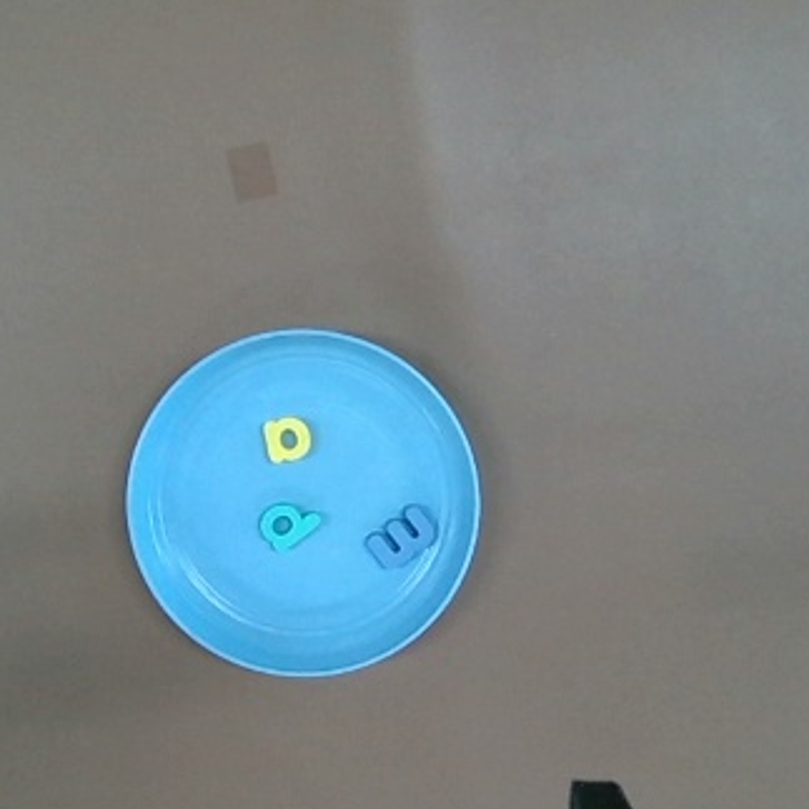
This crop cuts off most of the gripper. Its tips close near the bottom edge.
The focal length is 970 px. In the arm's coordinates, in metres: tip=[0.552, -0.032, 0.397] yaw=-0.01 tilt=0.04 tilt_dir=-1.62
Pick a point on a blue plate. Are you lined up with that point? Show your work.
Blue plate: at (304, 482)
Spot straight below the gripper: (332, 454)
Error right in the picture ≈ -0.017 m
Error up in the picture ≈ -0.016 m
Picture right, in the arm's axes = (cos(yaw), sin(yaw)) = (cos(-0.01), sin(-0.01)) = (1.000, -0.010)
Picture up, in the arm's axes = (-sin(yaw), cos(yaw)) = (0.010, 1.000)
Move = error right × picture right + error up × picture up = -0.017 × (1.000, -0.010) + (-0.016) × (0.010, 1.000) = (-0.017, -0.016) m
Goal = tip + move = (0.552, -0.032) + (-0.017, -0.016) = (0.535, -0.048) m
Length of the move = √((-0.017)² + (-0.016)²) = 0.023 m
Lined up (within 0.02 m)? 0.023 ≥ 0.02, so no
